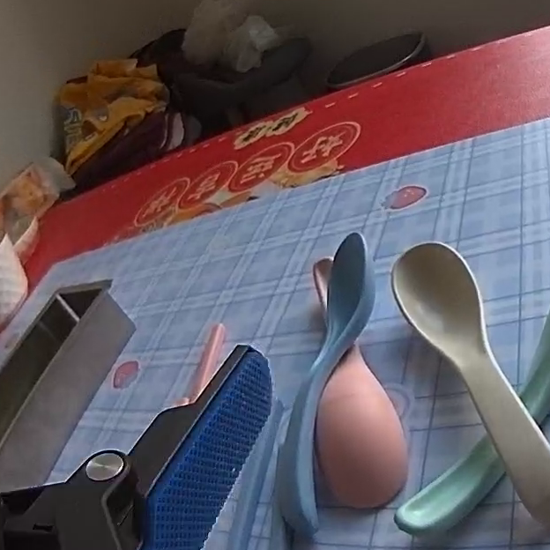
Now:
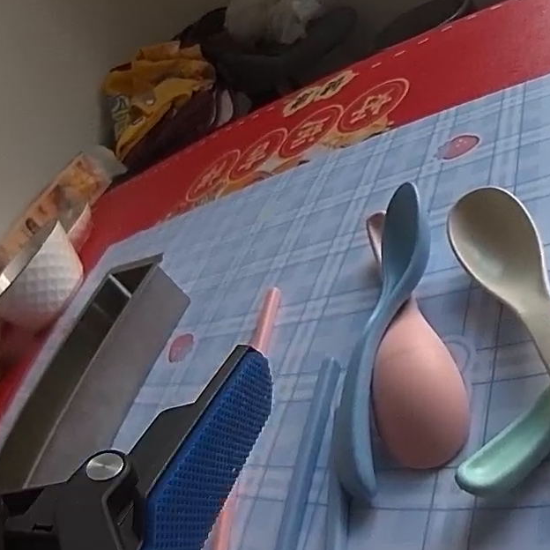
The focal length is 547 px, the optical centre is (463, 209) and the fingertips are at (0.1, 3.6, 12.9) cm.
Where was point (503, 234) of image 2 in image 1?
[446, 288]
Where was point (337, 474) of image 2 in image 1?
[280, 509]
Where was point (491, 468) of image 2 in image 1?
[429, 510]
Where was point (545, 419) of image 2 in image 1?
[479, 466]
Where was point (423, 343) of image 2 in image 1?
[365, 389]
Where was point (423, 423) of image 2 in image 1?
[363, 465]
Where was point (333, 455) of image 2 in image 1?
[276, 491]
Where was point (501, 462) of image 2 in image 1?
[438, 505]
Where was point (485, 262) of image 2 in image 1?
[427, 314]
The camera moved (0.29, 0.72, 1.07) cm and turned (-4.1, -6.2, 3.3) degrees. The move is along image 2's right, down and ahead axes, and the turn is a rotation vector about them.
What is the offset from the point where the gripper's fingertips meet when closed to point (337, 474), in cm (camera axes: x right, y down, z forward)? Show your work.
Same point in image 1: (280, 509)
Lens distortion: too large to triangulate
Estimated depth ≈ 17.9 cm
Right of the camera ≈ -4.6 cm
Down from the camera ≈ 9.7 cm
From the fingertips = (right, down, depth) − fingertips = (-4.6, 9.7, 17.9) − (0.1, 3.6, 12.9) = (-4.7, 6.1, 5.0) cm
Would closing now pinch that exact spot? no
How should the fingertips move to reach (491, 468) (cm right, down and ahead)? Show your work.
Same point in image 1: (429, 510)
Lens distortion: too large to triangulate
Estimated depth ≈ 14.9 cm
Right of the camera ≈ 0.8 cm
Down from the camera ≈ 7.7 cm
From the fingertips = (right, down, depth) − fingertips = (0.8, 7.7, 14.9) − (0.1, 3.6, 12.9) = (0.7, 4.1, 2.0) cm
Would closing now pinch that exact spot? no
